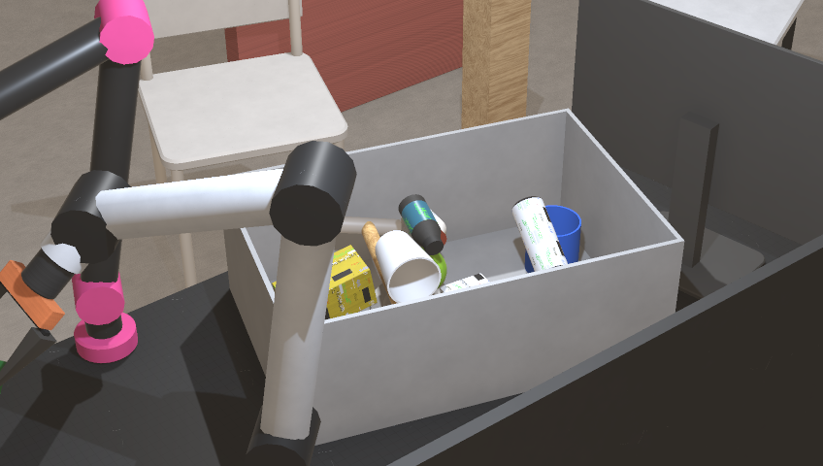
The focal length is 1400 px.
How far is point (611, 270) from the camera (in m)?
2.014
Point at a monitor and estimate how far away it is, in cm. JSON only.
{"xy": [705, 126], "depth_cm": 217.2}
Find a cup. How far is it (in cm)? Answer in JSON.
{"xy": [409, 274], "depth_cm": 213.0}
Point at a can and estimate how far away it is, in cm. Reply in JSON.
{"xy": [538, 233], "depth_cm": 220.1}
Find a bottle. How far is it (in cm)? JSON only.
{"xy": [421, 223], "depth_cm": 215.3}
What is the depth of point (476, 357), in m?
2.019
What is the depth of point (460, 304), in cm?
195.0
